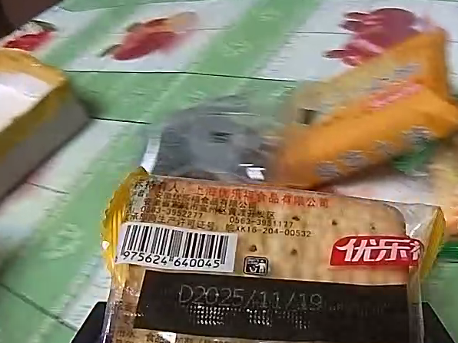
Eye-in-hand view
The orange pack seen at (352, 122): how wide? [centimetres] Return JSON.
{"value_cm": 7.9}
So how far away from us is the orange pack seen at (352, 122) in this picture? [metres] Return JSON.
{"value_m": 0.193}
